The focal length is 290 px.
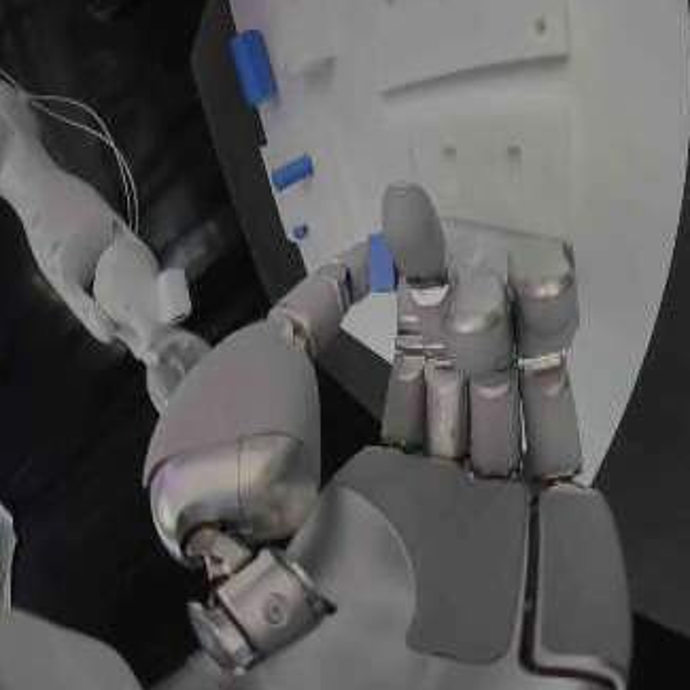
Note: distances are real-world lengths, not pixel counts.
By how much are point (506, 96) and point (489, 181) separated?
0.035 meters

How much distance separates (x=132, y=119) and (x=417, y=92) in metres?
0.998

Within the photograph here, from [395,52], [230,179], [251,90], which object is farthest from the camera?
[230,179]

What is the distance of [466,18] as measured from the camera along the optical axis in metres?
0.086

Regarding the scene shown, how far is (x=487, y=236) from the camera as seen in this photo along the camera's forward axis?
0.145m

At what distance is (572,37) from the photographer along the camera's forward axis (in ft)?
0.203

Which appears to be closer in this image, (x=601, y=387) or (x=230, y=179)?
(x=601, y=387)

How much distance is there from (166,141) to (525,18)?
100.5 centimetres

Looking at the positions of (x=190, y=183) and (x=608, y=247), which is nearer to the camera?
(x=608, y=247)

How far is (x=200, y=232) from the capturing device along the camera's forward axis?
0.862 metres

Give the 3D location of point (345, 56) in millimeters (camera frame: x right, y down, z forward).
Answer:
(-4, -157, 158)

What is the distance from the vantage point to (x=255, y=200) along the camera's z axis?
18.24 inches

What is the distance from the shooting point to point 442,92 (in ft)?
0.400

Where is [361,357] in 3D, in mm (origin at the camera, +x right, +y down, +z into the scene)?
(24, 14, 403)

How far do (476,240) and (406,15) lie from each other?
0.109m

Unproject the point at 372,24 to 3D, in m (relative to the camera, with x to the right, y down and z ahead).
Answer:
(0.012, -0.146, 0.123)

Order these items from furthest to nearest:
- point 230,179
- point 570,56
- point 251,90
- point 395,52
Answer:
1. point 230,179
2. point 251,90
3. point 395,52
4. point 570,56

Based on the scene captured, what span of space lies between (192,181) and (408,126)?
90.8cm

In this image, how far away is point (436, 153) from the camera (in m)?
0.139

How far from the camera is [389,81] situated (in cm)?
13.7

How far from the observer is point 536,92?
0.086 meters

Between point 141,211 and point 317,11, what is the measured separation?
3.056ft

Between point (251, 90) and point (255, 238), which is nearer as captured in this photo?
point (251, 90)
